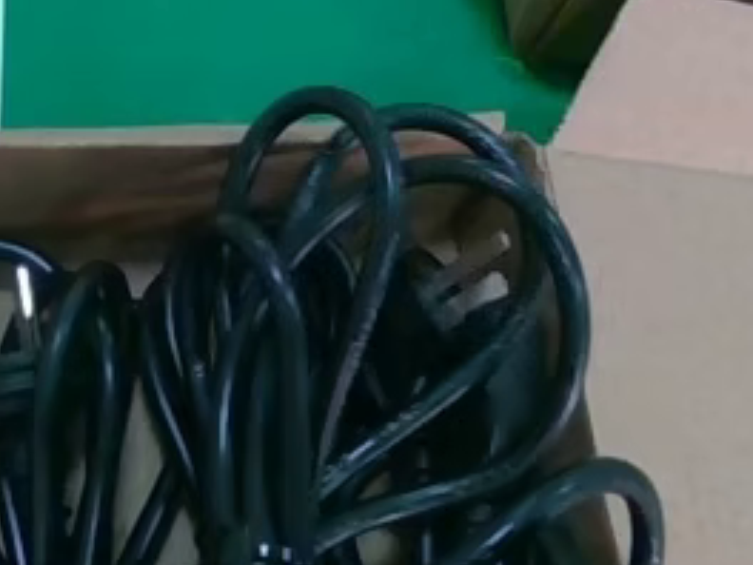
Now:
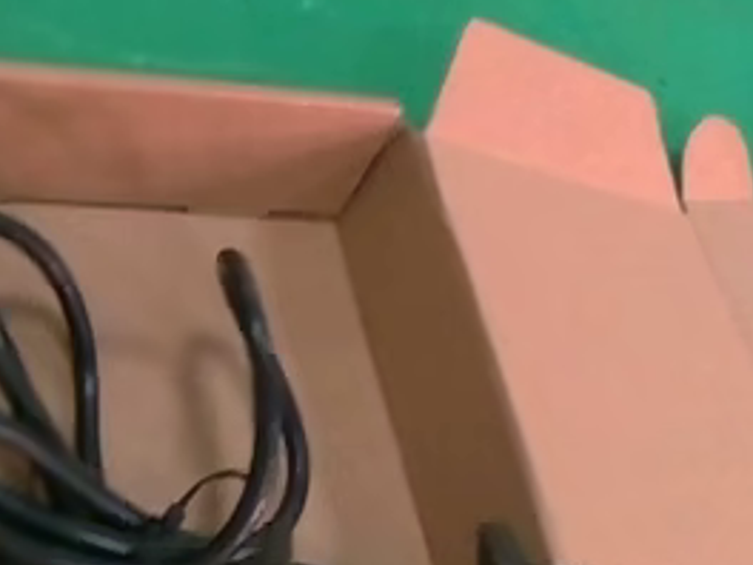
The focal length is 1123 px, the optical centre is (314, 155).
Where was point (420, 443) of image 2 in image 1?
out of view
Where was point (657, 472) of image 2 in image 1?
out of view
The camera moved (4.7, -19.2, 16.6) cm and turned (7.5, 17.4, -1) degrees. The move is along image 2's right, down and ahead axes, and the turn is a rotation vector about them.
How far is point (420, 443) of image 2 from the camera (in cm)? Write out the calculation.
Same point in image 1: out of view, so can't triangulate
Depth by eye ≈ 34.7 cm
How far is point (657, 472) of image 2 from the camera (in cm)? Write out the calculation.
Same point in image 1: out of view, so can't triangulate
Depth by eye ≈ 36.0 cm
